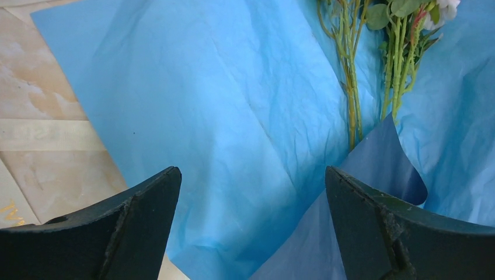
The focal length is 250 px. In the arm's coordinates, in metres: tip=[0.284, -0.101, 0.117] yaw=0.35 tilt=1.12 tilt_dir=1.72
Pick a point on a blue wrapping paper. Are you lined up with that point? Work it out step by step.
Blue wrapping paper: at (203, 77)
Going straight down, the gripper lands at: (212, 180)
Offset right in the image: about -0.014 m
Offset up in the image: about 0.100 m
Image right, in the arm's axes = (cos(yaw), sin(yaw)) = (cos(0.35), sin(0.35)) = (0.939, 0.343)
Image up, in the arm's axes = (-sin(yaw), cos(yaw)) = (-0.343, 0.939)
Move = offset right * image right + offset up * image up = -0.014 * (0.939, 0.343) + 0.100 * (-0.343, 0.939) = (-0.047, 0.089) m
Target = tip + move = (0.284, -0.101) + (-0.047, 0.089) = (0.237, -0.012) m
Length of the move = sqrt((-0.047)^2 + 0.089^2) = 0.101 m
Lined up (within 0.02 m)? 0.101 >= 0.02, so no
